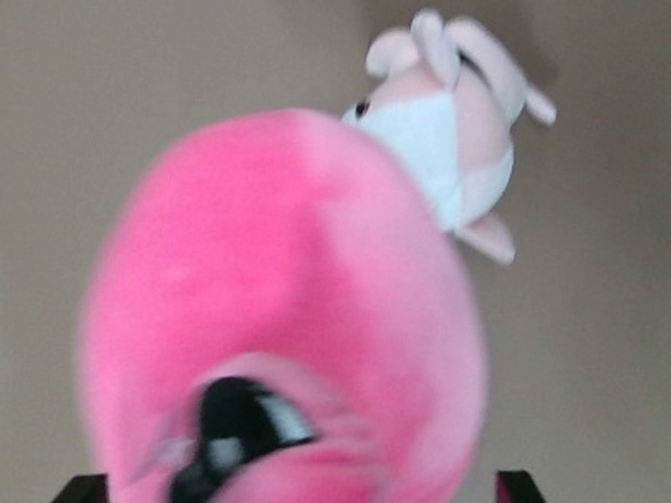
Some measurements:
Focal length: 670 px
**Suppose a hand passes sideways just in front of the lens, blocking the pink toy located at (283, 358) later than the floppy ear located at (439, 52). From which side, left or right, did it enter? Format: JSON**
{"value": "right"}

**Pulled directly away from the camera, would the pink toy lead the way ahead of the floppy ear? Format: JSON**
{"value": "no"}

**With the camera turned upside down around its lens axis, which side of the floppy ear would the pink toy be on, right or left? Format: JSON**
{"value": "right"}

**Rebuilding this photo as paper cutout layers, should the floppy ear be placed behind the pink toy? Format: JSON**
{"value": "yes"}

